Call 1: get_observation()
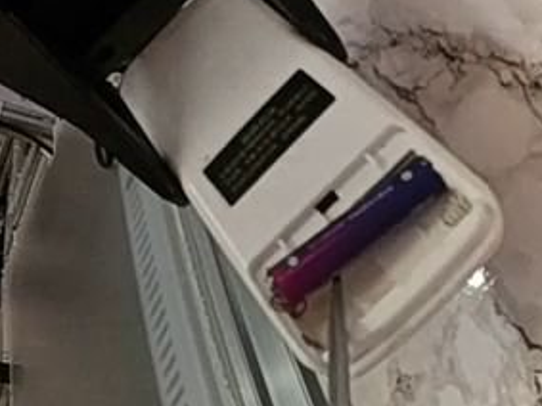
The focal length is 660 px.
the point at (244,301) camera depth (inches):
11.6
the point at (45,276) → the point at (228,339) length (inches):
16.3
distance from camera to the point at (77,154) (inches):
25.4
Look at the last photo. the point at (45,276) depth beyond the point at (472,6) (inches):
17.4
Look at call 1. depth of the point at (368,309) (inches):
5.4
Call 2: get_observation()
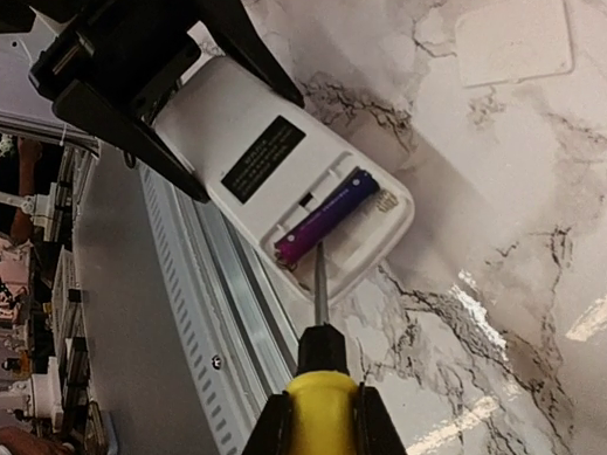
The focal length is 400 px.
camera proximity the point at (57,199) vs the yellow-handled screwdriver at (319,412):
yellow-handled screwdriver at (319,412)
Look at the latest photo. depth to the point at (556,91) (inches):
4.7
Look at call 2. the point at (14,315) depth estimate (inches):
104.2
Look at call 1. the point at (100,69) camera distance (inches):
8.5
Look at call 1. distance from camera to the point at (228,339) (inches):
11.7
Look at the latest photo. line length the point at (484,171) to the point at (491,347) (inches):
2.6
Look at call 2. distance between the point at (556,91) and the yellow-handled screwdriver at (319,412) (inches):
5.1
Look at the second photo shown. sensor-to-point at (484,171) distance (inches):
5.6
